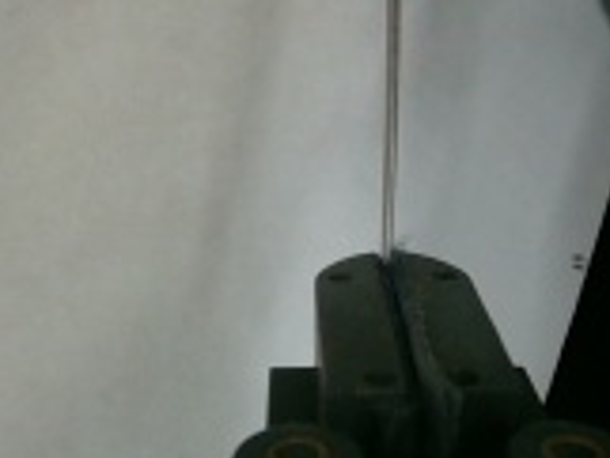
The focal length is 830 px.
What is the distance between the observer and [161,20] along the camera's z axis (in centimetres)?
15.4

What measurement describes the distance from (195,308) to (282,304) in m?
0.02

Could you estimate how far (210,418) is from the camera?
14.4 centimetres

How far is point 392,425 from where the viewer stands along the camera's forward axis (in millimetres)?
75

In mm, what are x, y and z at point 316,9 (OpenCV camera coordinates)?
(2, -41, 156)

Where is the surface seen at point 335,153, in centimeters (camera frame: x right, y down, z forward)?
(0.6, -1.4, 15.2)

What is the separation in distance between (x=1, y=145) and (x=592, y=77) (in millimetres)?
111

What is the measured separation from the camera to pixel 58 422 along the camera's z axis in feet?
0.47

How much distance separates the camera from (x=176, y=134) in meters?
0.15

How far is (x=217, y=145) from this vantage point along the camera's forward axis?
0.496 ft

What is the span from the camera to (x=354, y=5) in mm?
157

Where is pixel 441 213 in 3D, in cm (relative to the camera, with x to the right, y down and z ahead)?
(2.5, -0.3, 15.2)

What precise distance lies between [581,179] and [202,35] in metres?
0.08

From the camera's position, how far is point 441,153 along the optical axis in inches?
6.05

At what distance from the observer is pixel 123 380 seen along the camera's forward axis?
0.14 meters

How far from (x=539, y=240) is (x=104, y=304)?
0.08 meters

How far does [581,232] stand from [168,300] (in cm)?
7.7

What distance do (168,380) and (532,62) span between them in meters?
0.09
